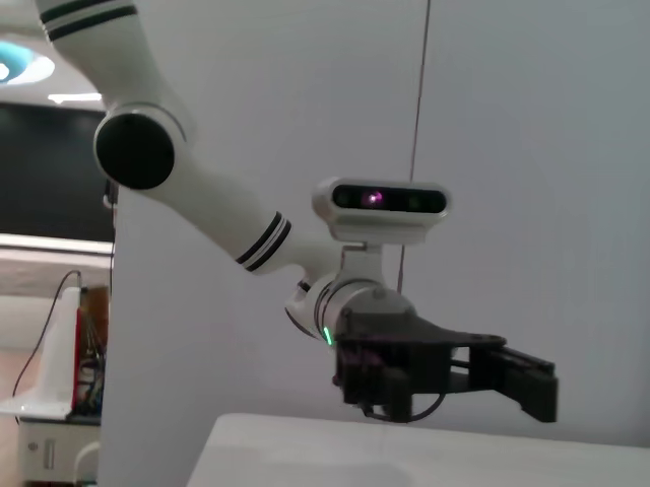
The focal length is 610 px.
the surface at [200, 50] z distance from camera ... 76 centimeters
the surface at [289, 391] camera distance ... 80 centimeters
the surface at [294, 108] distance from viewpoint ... 77 centimeters
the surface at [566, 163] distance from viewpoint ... 80 centimeters
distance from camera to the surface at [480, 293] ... 81 centimeters
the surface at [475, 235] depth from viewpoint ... 80 centimeters
